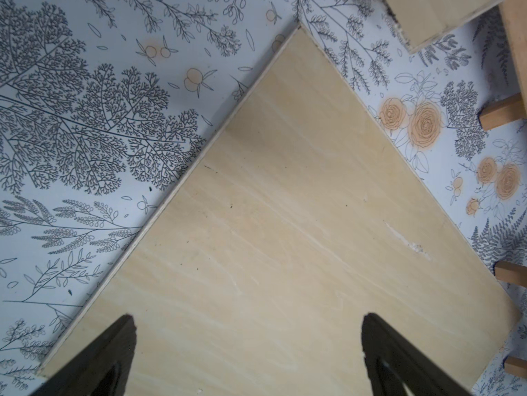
to reach the board at (301, 234) do the jaws go right? Answer: yes
how much further does the gripper need to advance to be level with the board at (301, 234) Answer: 0.103 metres
